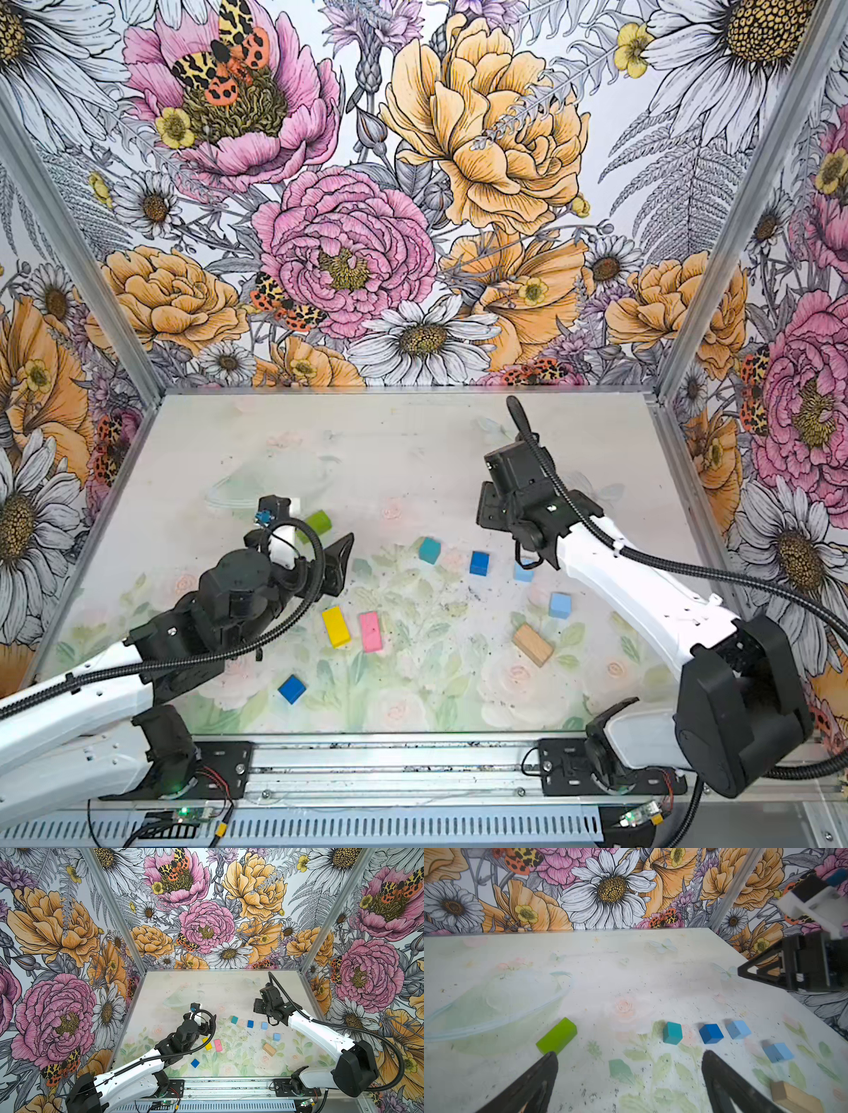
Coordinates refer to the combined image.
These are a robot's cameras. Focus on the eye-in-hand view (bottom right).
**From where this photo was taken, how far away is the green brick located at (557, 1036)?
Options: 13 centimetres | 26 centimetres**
26 centimetres

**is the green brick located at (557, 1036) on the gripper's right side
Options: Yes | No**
No

